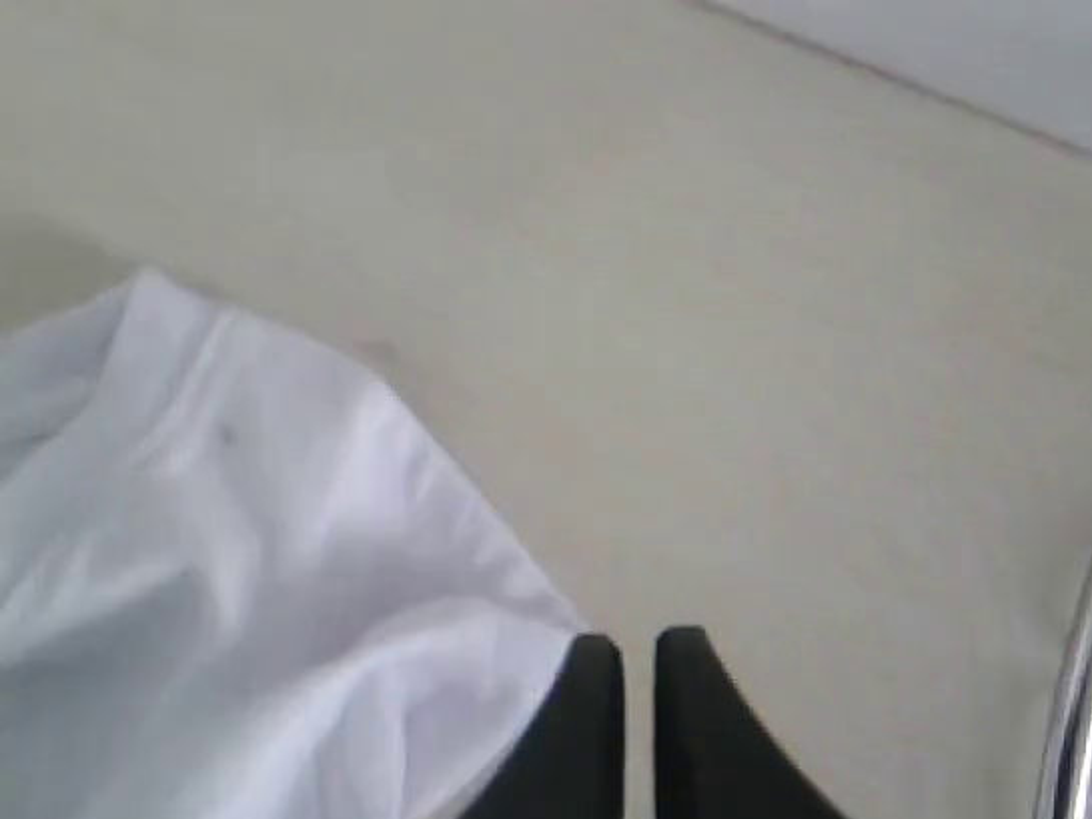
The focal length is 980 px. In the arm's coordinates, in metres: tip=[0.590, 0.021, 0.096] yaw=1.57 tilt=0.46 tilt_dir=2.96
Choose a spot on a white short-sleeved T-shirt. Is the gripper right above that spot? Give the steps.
White short-sleeved T-shirt: at (223, 599)
Going straight down, the gripper lands at: (598, 637)
Offset right in the image ≈ -0.077 m
Offset up in the image ≈ 0.008 m
Image right, in the arm's axes = (cos(yaw), sin(yaw)) = (cos(1.57), sin(1.57)) = (0.001, 1.000)
Image up, in the arm's axes = (-sin(yaw), cos(yaw)) = (-1.000, 0.001)
Move = offset right × image right + offset up × image up = -0.077 × (0.001, 1.000) + 0.008 × (-1.000, 0.001) = (-0.008, -0.077) m
Target = tip + move = (0.590, 0.021) + (-0.008, -0.077) = (0.582, -0.056) m
Length of the move = √((-0.008)² + (-0.077)²) = 0.077 m
Lined up (within 0.02 m)? 0.077 ≥ 0.02, so no
